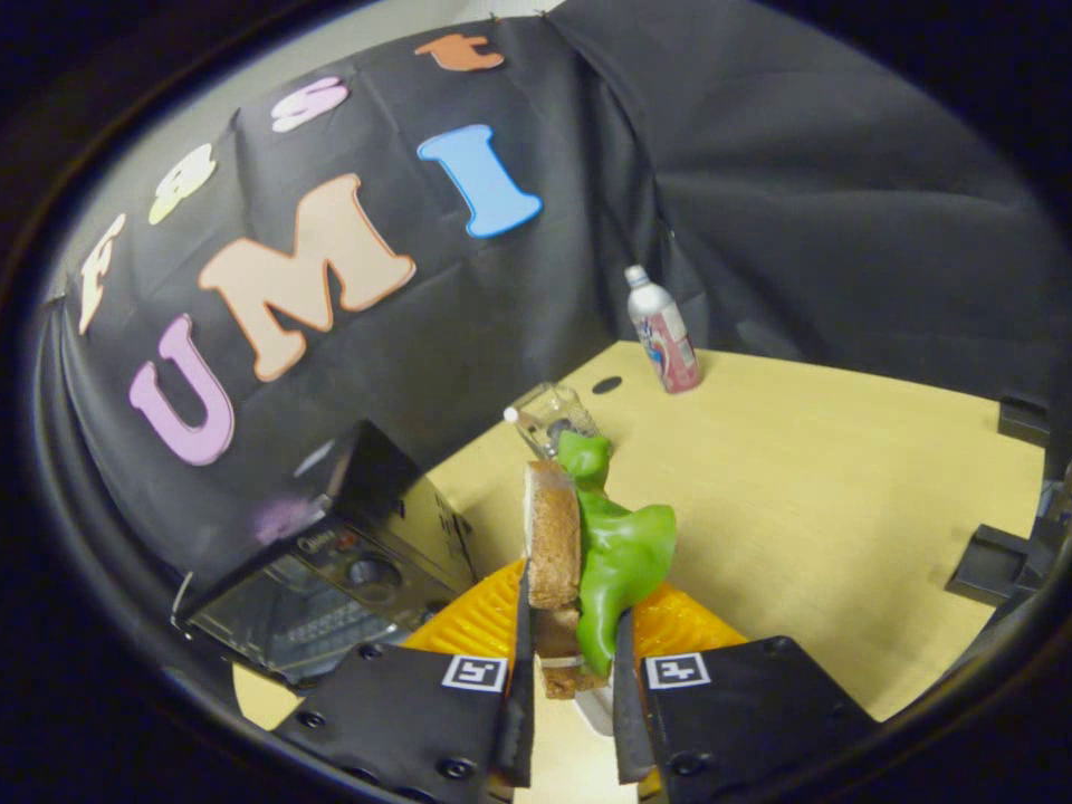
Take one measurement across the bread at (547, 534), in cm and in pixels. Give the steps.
Real size ≈ 1.7 cm
Opposite edges: (525, 534), (580, 534)
Size in pixels = 580 - 525 = 55 px
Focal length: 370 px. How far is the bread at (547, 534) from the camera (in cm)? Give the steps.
Depth = focal length * real size / size in pixels = 370 * 1.7 / 55 = 11.4 cm
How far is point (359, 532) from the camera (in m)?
0.173
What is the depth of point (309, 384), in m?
0.514
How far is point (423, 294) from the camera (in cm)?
56.4
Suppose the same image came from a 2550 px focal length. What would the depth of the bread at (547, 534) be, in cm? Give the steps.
Depth = focal length * real size / size in pixels = 2550 * 1.7 / 55 = 78.8 cm
